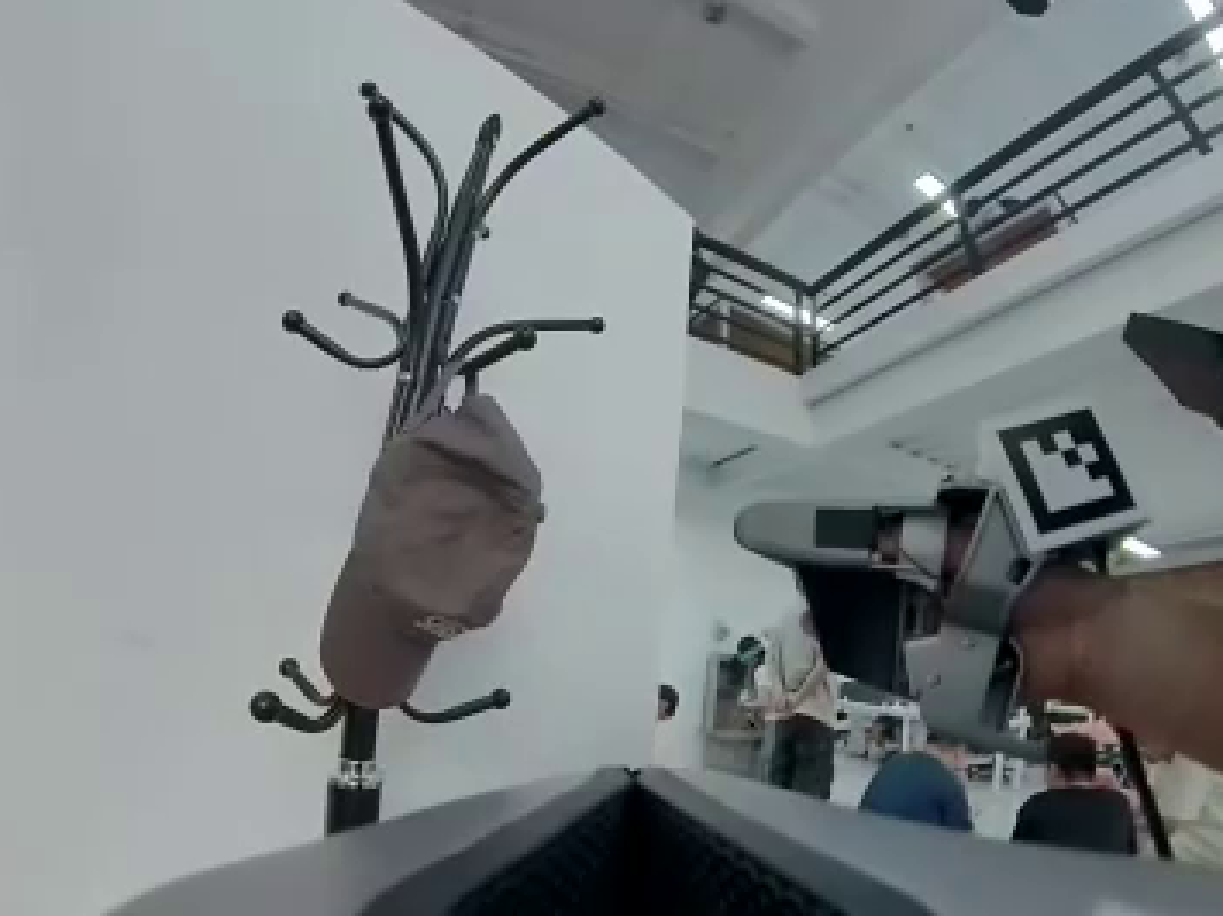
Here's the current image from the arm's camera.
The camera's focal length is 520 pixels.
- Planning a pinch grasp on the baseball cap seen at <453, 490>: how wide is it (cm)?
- 13.2 centimetres
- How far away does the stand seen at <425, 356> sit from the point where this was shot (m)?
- 0.490 metres
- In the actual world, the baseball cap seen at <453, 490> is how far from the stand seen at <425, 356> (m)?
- 0.177 metres
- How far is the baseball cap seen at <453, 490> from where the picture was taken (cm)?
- 39.2 centimetres
